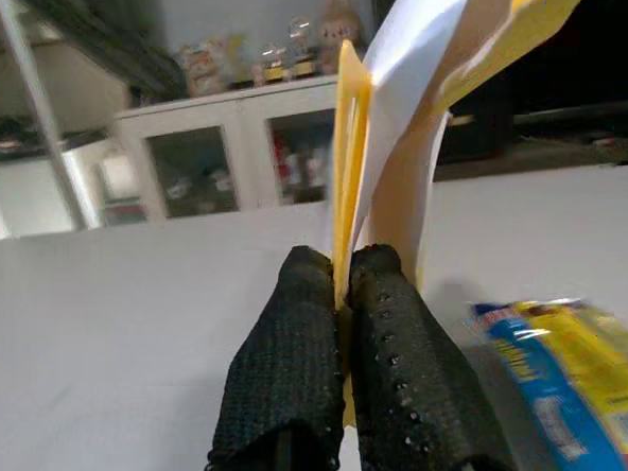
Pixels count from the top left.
Which one is more in the foreground, the surface at (598,389) or the yellow-and-white paper wrapper at pixel (394,118)? I'd say the yellow-and-white paper wrapper at pixel (394,118).
Which one is more in the foreground, the surface at (369,156) or the surface at (65,443)? I'd say the surface at (369,156).
Which one is more in the foreground, the surface at (593,358) or the surface at (389,137)? I'd say the surface at (389,137).
Which one is more in the foreground, the surface at (383,268) or the surface at (608,309)? I'd say the surface at (383,268).
Measure how far the surface at (593,358) and the yellow-and-white paper wrapper at pixel (394,118) are from each other. I need it in millimeters. Best guess: 259 mm.
Taking depth into account, what's the distance between the surface at (383,268) and the surface at (598,389), in millimeters? Looks like 233 mm.
